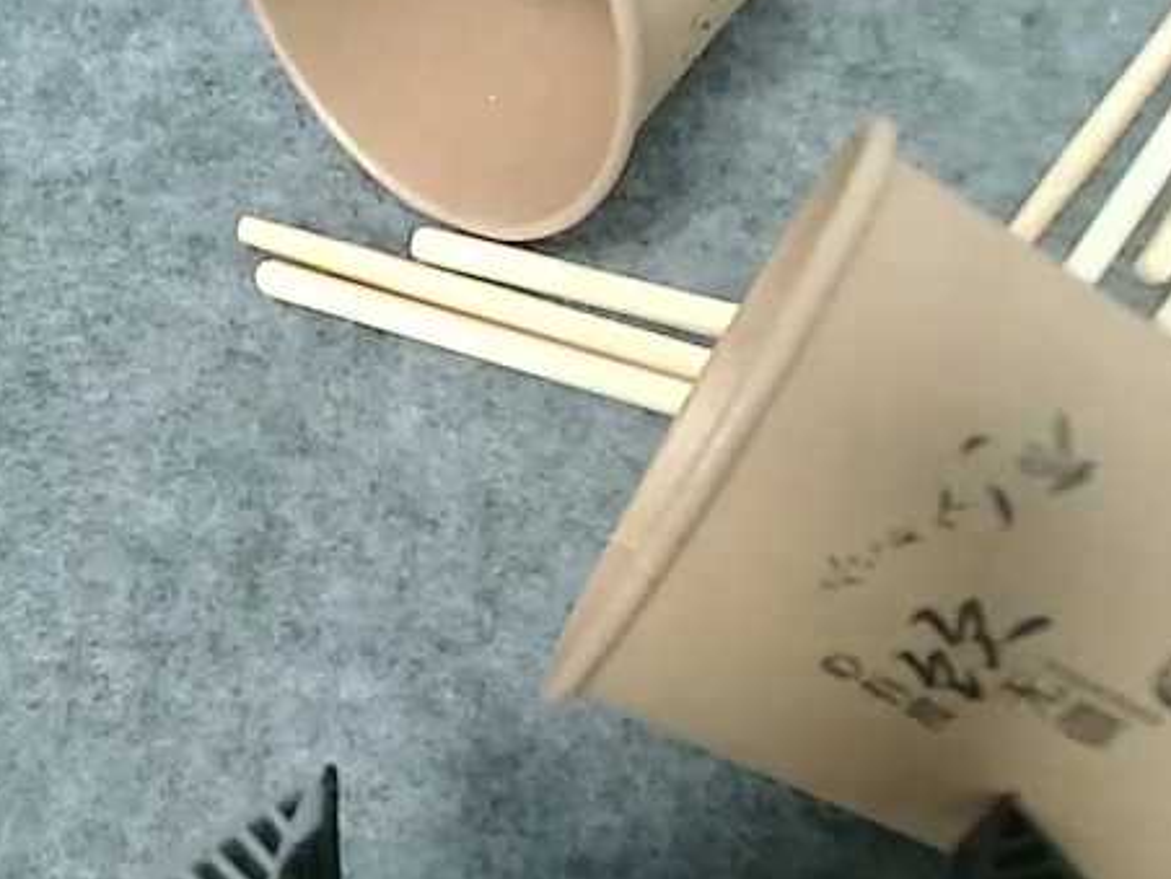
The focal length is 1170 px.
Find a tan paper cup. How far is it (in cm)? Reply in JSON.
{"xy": [939, 556], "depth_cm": 9.4}
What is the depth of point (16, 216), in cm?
18.5
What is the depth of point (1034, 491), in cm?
9.3
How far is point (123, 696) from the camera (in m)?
0.162
